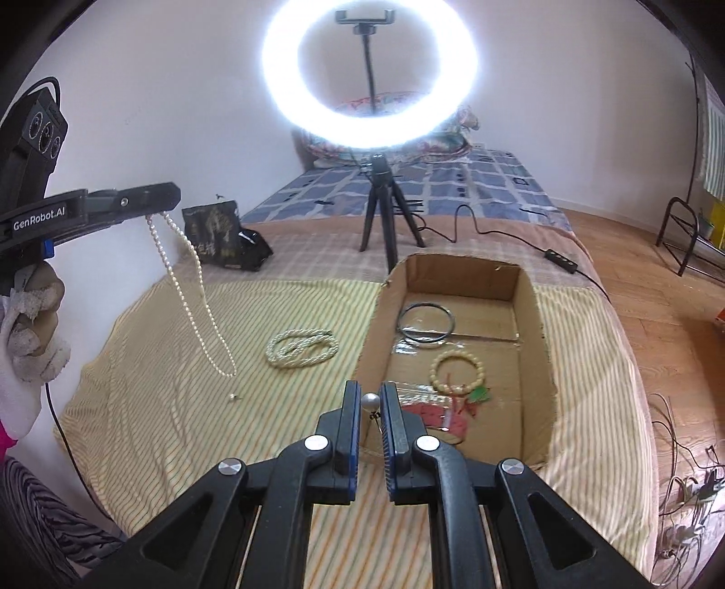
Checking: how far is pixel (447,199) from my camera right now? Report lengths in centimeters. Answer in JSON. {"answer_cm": 70.2}
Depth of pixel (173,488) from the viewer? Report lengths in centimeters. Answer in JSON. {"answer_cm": 21.7}
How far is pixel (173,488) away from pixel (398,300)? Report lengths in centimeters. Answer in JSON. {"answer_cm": 37.2}
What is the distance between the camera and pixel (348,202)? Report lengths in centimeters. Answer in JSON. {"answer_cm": 74.0}
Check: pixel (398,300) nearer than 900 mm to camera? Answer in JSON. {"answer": true}
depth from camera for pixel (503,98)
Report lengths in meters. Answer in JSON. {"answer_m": 1.012}
